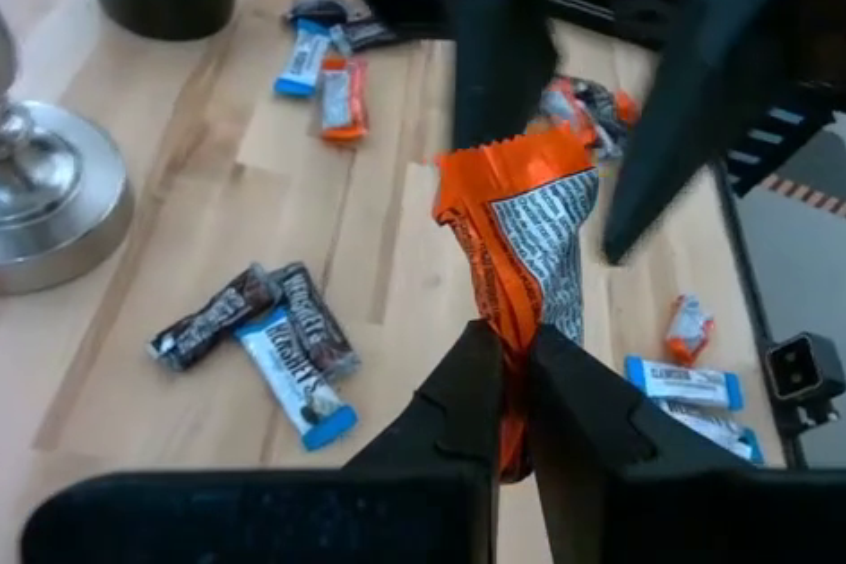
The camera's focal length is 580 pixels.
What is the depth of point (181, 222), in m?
0.398
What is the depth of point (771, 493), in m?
0.035
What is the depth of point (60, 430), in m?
0.311
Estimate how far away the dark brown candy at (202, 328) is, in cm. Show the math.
Actual span ~ 8.0 cm
Edges: (160, 360), (271, 278)
Apparent span = sqrt((271 - 160)**2 + (360 - 278)**2) = 138 px
Distance = focal length * actual span / apparent span = 580 * 8.0 / 138 = 33.6 cm
